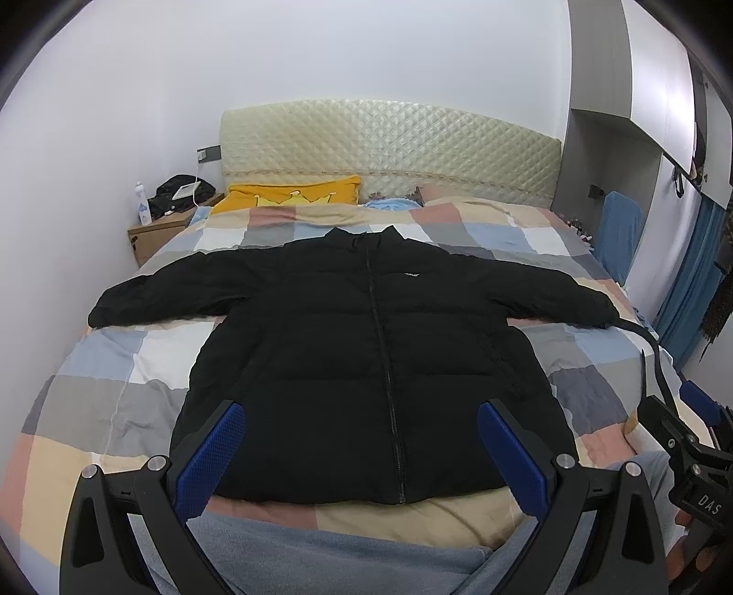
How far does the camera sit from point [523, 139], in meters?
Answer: 1.027 meters.
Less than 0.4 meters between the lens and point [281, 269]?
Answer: No.
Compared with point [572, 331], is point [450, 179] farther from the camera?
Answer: Yes.
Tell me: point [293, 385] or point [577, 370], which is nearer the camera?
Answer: Point [293, 385].
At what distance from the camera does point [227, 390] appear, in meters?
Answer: 0.353 meters.
